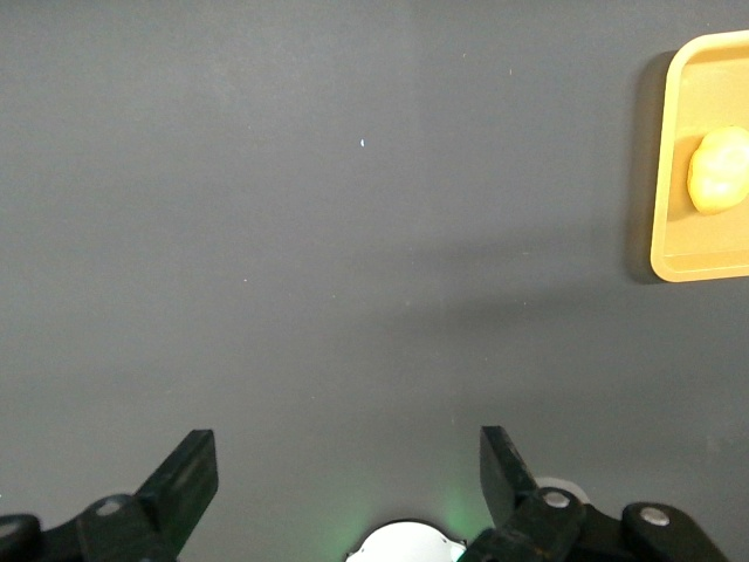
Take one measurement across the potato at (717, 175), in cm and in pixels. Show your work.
Actual span ≈ 9.0 cm
Edge pixels: (717, 128), (717, 212)
Apparent span = 212 − 128 = 84 px
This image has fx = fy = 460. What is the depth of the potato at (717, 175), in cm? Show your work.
Depth = focal length × actual span / apparent span = 460 × 9.0 / 84 = 49.3 cm
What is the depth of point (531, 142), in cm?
51.4
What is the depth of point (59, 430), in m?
0.631
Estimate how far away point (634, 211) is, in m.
0.538
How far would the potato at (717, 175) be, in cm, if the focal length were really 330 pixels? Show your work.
Depth = focal length × actual span / apparent span = 330 × 9.0 / 84 = 35.4 cm
